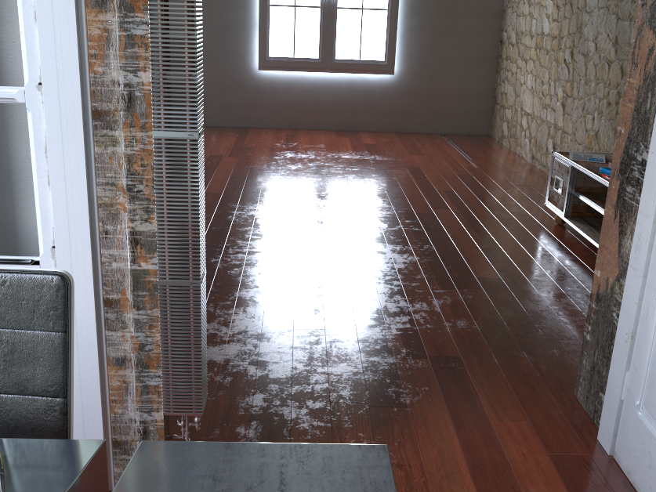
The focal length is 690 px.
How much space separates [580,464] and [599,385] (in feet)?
1.04

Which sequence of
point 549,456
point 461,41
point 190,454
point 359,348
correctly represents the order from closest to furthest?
point 190,454
point 549,456
point 359,348
point 461,41

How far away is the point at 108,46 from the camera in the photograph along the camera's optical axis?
65.4 inches

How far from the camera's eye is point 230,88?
812cm

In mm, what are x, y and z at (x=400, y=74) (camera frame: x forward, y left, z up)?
(8138, -851, 2030)

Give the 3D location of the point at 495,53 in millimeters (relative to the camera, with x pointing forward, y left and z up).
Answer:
(8097, -1968, 2258)

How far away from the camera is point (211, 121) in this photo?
824cm

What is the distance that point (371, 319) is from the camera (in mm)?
3303

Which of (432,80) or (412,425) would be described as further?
(432,80)

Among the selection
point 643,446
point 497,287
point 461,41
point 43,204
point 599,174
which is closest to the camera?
point 43,204

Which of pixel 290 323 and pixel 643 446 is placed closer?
pixel 643 446

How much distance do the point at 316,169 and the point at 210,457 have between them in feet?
17.0

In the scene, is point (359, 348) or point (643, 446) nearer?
point (643, 446)

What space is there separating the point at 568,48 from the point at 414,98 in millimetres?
2500

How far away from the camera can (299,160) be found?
6.61 meters

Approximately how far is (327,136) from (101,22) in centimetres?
629

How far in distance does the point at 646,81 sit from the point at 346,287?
6.17 feet

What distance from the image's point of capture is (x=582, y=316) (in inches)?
135

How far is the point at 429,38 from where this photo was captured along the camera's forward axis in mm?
8014

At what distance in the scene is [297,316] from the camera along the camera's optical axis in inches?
130

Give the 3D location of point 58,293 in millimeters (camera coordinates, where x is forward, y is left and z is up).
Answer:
(1269, 494, -87)

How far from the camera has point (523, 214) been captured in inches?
202

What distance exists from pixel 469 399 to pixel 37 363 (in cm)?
178
